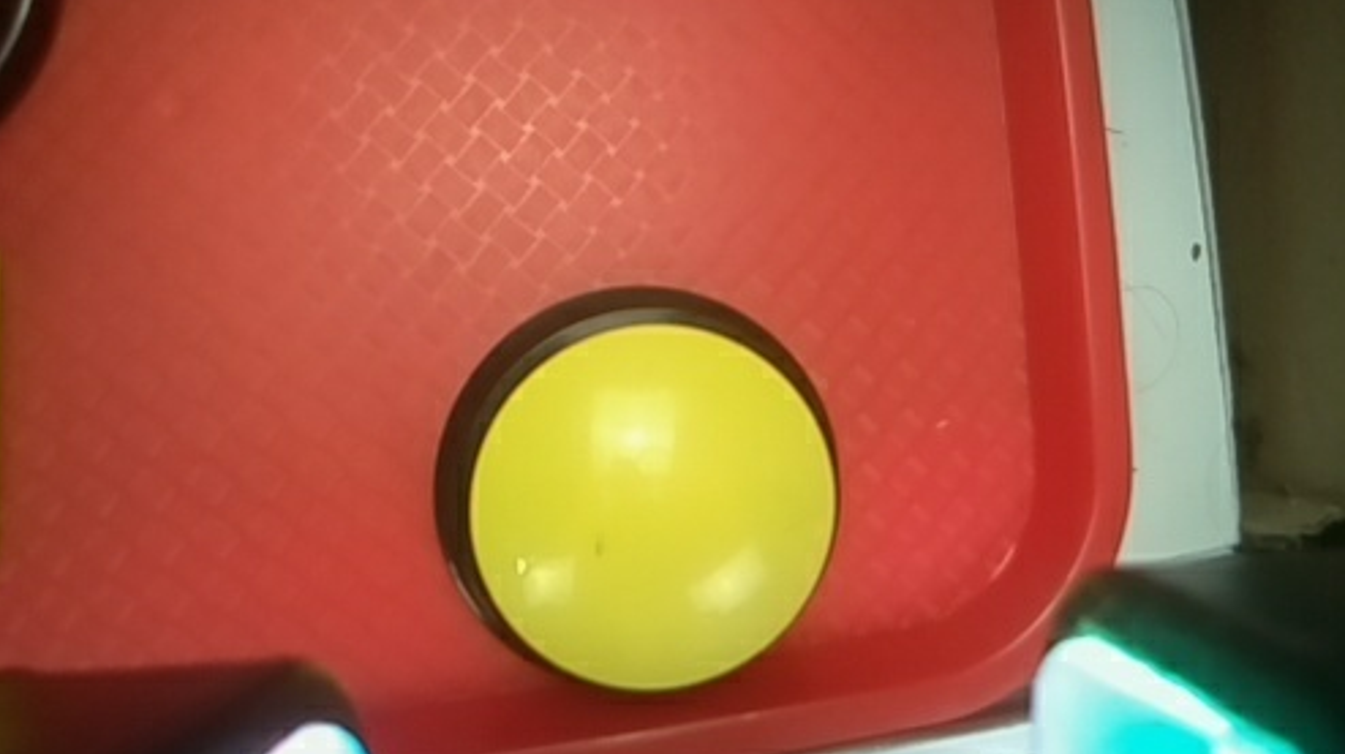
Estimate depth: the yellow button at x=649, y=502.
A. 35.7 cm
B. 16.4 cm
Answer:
B
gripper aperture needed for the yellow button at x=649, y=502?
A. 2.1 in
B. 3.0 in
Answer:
B
